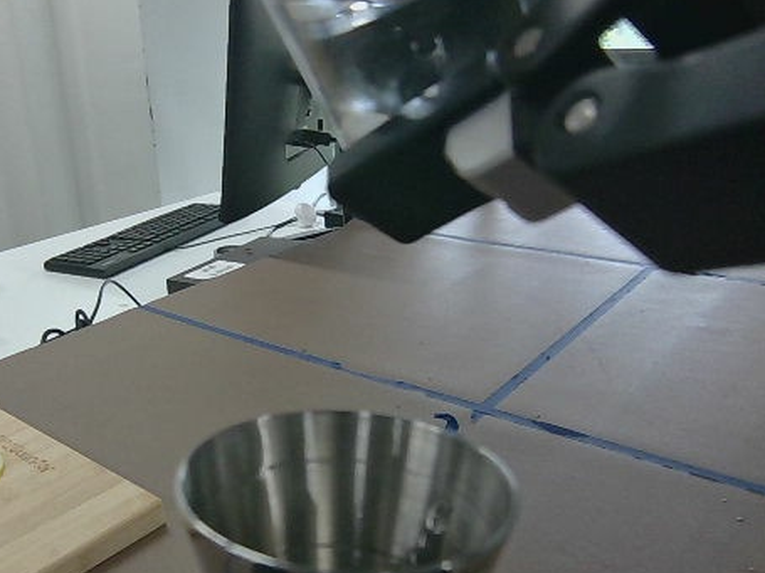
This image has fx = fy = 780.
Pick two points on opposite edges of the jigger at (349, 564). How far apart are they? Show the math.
Actual size ~ 6.7 cm
Edge pixels: (200, 564), (493, 564)
Apparent size = 493 - 200 = 293 px
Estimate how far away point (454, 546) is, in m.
0.218
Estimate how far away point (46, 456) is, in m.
0.520
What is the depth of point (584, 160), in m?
0.089
